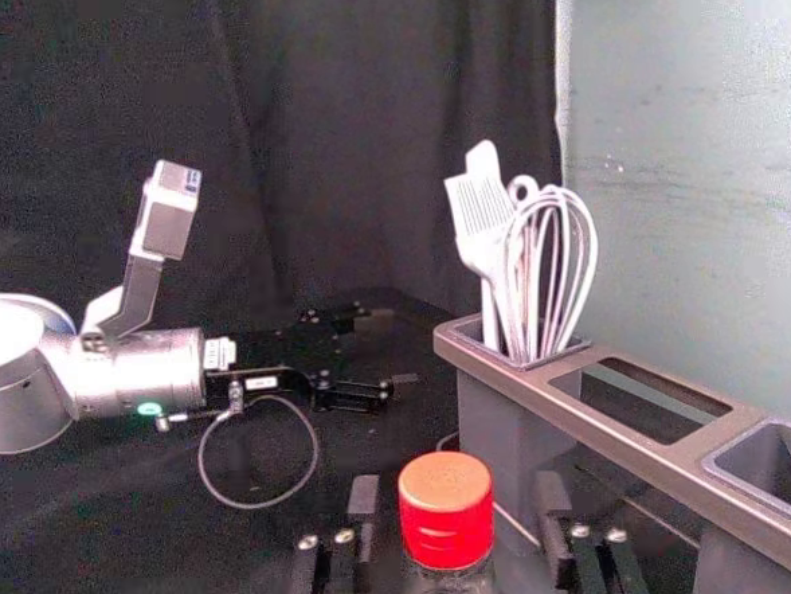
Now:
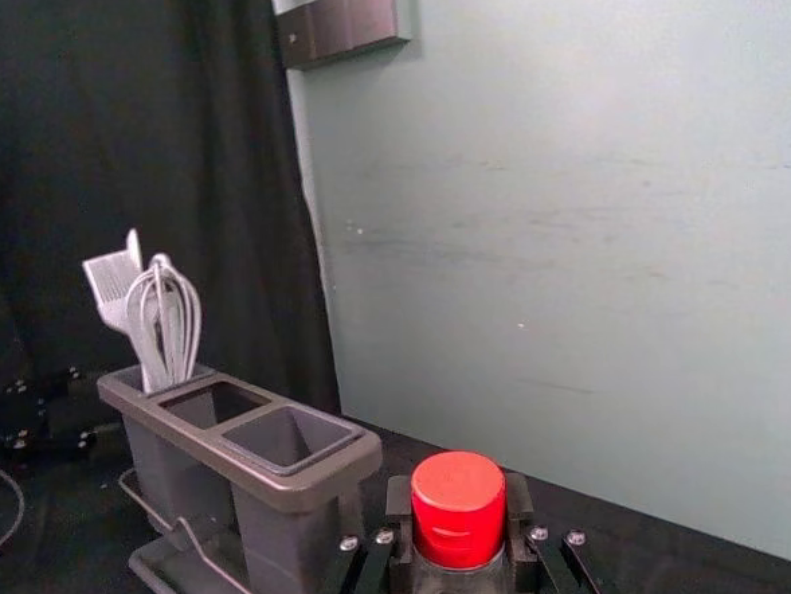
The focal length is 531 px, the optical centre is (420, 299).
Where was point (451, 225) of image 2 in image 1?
[763, 167]
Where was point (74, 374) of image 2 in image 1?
[359, 309]
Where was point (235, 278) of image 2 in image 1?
hidden
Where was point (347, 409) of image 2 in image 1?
hidden
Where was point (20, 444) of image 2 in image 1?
[324, 385]
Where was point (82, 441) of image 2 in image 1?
[383, 391]
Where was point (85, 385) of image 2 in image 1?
[371, 323]
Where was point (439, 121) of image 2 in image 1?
[777, 26]
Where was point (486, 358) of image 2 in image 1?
[778, 340]
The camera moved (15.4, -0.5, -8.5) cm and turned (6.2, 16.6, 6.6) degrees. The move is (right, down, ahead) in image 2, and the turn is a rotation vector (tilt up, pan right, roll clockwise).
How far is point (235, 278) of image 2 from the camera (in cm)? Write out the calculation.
Same point in image 1: hidden, so can't triangulate
Depth by eye ≈ 98.5 cm
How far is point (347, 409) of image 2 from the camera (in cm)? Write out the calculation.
Same point in image 1: hidden, so can't triangulate
Depth by eye ≈ 112.7 cm
